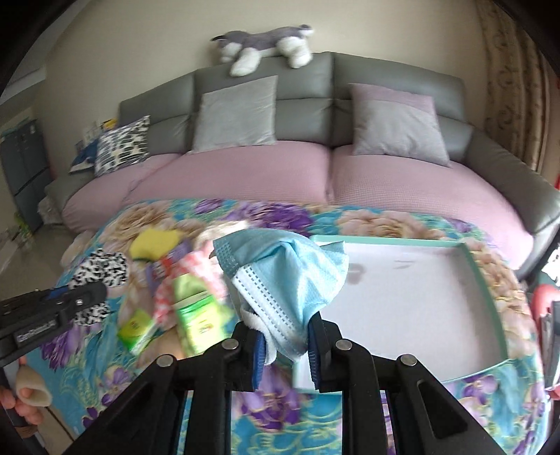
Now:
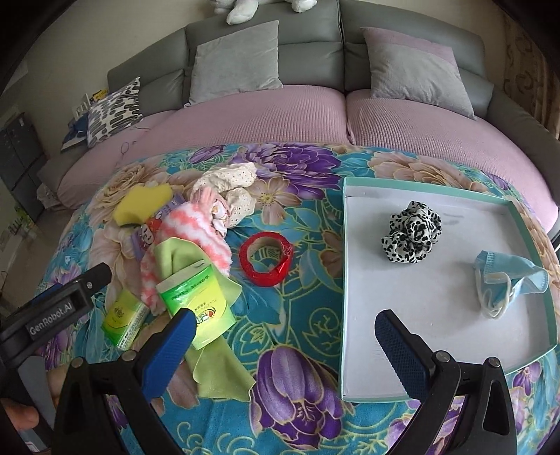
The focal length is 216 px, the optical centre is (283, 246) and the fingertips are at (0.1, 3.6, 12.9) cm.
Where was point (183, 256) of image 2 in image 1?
[194, 287]
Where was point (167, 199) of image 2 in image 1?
[176, 243]
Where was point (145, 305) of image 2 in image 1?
[157, 321]
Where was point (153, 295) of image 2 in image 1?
[164, 315]
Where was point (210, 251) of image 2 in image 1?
[212, 285]
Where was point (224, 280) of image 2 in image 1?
[220, 307]
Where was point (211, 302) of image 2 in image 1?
[210, 320]
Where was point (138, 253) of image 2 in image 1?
[150, 283]
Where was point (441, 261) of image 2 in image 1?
[390, 298]
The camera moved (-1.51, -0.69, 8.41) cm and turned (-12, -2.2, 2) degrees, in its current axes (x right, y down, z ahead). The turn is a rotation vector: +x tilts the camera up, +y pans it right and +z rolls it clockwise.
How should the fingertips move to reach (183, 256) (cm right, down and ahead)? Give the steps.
In image 1: (194, 287)
Lens distortion: too large to triangulate
Depth ≈ 16.3 cm
Right of the camera ≈ -8.2 cm
Down from the camera ≈ 0.7 cm
Offset = (right, down, depth) - fingertips = (-8.2, 0.7, 16.3) - (0.1, 3.6, 12.9) = (-8.3, -2.9, 3.4) cm
Is that point where the fingertips would close? no
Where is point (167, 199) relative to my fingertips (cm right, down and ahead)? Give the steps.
In image 1: (176, 243)
Lens distortion: too large to triangulate
Depth ≈ 28.1 cm
Right of the camera ≈ -17.2 cm
Down from the camera ≈ -7.1 cm
Offset = (right, down, depth) - fingertips = (-17.2, -7.1, 28.1) - (0.1, 3.6, 12.9) = (-17.3, -10.7, 15.2) cm
Is that point where the fingertips would close? no
